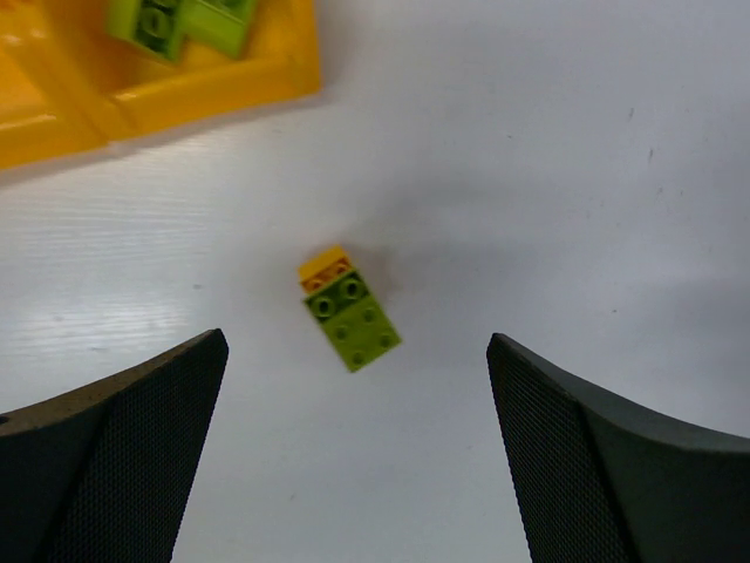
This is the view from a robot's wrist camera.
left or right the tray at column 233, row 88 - Left
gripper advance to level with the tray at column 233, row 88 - 15.3 centimetres
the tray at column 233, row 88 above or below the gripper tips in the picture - Above
